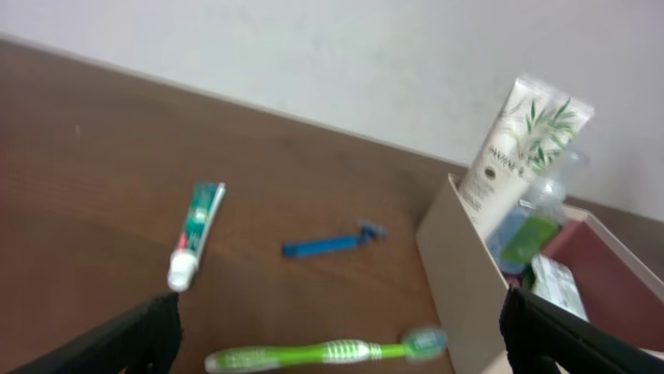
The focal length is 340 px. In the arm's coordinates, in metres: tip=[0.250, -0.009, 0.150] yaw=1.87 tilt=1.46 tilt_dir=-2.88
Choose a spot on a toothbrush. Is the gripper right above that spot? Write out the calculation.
Toothbrush: at (323, 352)
Where the gripper would land: below the image
Gap right in the image ~ 0.042 m
Gap up in the image ~ 0.081 m
Image right, in the arm's axes = (cos(yaw), sin(yaw)) = (cos(1.87), sin(1.87)) = (-0.295, 0.956)
Image up, in the arm's axes = (-sin(yaw), cos(yaw)) = (-0.956, -0.295)
Move = gap right * image right + gap up * image up = 0.042 * (-0.295, 0.956) + 0.081 * (-0.956, -0.295) = (-0.090, 0.016) m
New position = tip + move = (0.250, -0.009) + (-0.090, 0.016) = (0.160, 0.007) m
Distance to move = sqrt((-0.090)**2 + 0.016**2) = 0.091 m
Lined up (within 0.02 m)? 0.091 >= 0.02, so no
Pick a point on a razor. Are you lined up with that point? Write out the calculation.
Razor: at (327, 246)
Where the gripper would land: below the image
Gap right in the image ~ 0.044 m
Gap up in the image ~ 0.200 m
Image right, in the arm's axes = (cos(yaw), sin(yaw)) = (cos(1.87), sin(1.87)) = (-0.295, 0.956)
Image up, in the arm's axes = (-sin(yaw), cos(yaw)) = (-0.956, -0.295)
Move = gap right * image right + gap up * image up = 0.044 * (-0.295, 0.956) + 0.200 * (-0.956, -0.295) = (-0.204, -0.017) m
New position = tip + move = (0.250, -0.009) + (-0.204, -0.017) = (0.046, -0.026) m
Distance to move = sqrt((-0.204)**2 + (-0.017)**2) = 0.205 m
Lined up (within 0.02 m)? 0.205 >= 0.02, so no
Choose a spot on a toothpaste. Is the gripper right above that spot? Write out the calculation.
Toothpaste: at (195, 234)
Where the gripper would land: below the image
Gap right in the image ~ -0.080 m
Gap up in the image ~ 0.163 m
Image right, in the arm's axes = (cos(yaw), sin(yaw)) = (cos(1.87), sin(1.87)) = (-0.295, 0.956)
Image up, in the arm's axes = (-sin(yaw), cos(yaw)) = (-0.956, -0.295)
Move = gap right * image right + gap up * image up = -0.080 * (-0.295, 0.956) + 0.163 * (-0.956, -0.295) = (-0.132, -0.125) m
New position = tip + move = (0.250, -0.009) + (-0.132, -0.125) = (0.118, -0.134) m
Distance to move = sqrt((-0.132)**2 + (-0.125)**2) = 0.182 m
Lined up (within 0.02 m)? 0.182 >= 0.02, so no
